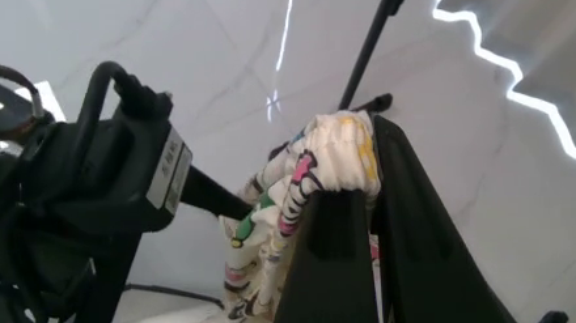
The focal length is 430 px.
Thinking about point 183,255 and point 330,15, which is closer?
point 183,255

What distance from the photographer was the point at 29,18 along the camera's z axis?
1.191 meters

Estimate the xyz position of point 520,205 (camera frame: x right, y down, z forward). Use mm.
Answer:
(655, 126, 1136)

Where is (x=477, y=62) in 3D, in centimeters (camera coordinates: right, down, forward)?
(62.2, -32.7, 131.6)

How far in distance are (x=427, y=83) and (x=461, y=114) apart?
0.468ft

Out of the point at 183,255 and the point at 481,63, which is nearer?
the point at 183,255

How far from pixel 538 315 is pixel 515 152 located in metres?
0.458

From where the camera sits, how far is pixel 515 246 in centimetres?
108.8

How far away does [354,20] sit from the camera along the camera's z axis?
1329 millimetres

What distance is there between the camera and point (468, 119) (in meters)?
1.233

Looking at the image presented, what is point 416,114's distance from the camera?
4.011ft

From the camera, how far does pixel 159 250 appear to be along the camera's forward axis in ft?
3.265

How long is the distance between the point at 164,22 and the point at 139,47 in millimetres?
111

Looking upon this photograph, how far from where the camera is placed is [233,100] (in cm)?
118.1

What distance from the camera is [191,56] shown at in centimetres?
121.2

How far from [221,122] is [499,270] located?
2.709 ft

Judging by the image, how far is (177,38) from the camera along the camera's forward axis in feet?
4.028

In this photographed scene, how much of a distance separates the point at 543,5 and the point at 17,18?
147.4 cm

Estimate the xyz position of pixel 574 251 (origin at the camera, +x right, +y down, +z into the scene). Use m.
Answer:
(0.784, 0.250, 1.092)

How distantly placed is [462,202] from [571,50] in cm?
53.7
